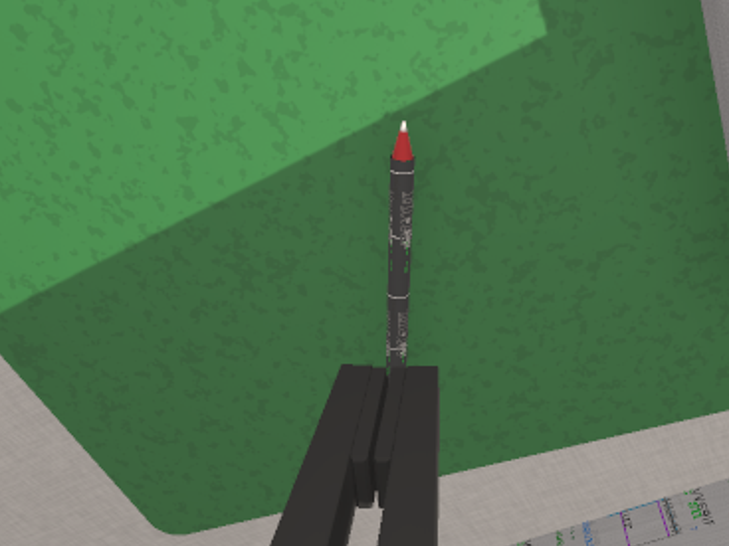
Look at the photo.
[request] If I'm looking through this camera, how far away is the pen @ (399, 250)?
A) 10.6 centimeters
B) 21.9 centimeters
[reply] B
[request] If I'm looking through this camera, how far away is point (611, 277)?
A) 35.1 centimeters
B) 22.0 centimeters
[reply] B
[request] If I'm looking through this camera, how far away is point (728, 135)?
A) 18.1 centimeters
B) 8.4 centimeters
[reply] A
[request] If I'm looking through this camera, how far away is point (432, 198)?
A) 21.5 centimeters
B) 11.7 centimeters
[reply] A
[request] If I'm looking through this camera, how far away is point (254, 56)?
A) 2.7 centimeters
B) 5.3 centimeters
C) 20.0 centimeters
D) 10.3 centimeters
[reply] C
[request] If I'm looking through this camera, how far away is point (533, 246)?
A) 21.8 centimeters
B) 10.1 centimeters
[reply] A
[request] Need depth of point (183, 216) from the camera.
A) 23.6 centimeters
B) 6.6 centimeters
C) 12.4 centimeters
[reply] A
[request] From point (728, 135), how far is the pen @ (399, 250)?
A) 12.1 centimeters
B) 5.5 centimeters
[reply] A
